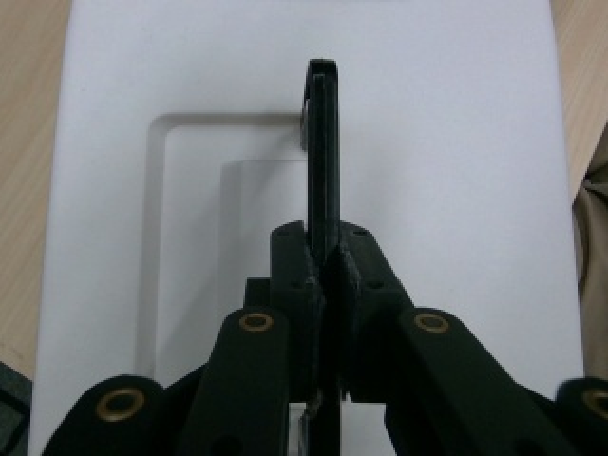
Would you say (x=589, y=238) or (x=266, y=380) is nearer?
(x=266, y=380)

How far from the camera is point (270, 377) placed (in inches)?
2.39

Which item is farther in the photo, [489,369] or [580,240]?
[580,240]

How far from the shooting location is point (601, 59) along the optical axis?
318mm

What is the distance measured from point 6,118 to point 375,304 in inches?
14.16

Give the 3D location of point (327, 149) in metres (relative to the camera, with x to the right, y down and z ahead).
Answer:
(0.006, -0.020, 0.107)

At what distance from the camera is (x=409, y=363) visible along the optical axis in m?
0.069

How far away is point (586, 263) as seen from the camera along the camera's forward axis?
1.312 feet

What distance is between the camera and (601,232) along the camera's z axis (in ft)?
1.303

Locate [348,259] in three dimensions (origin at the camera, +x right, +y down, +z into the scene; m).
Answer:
(0.010, 0.007, 0.092)

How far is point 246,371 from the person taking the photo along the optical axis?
6.2 cm

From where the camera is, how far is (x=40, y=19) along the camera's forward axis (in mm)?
333

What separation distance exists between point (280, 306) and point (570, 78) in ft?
1.097

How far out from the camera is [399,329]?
7.4cm

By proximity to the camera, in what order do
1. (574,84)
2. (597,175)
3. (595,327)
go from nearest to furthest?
(574,84) → (595,327) → (597,175)

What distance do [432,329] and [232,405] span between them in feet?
0.122

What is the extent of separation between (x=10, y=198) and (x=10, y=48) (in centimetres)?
13.2

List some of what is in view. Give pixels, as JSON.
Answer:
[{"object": "lid", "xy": [449, 143]}]
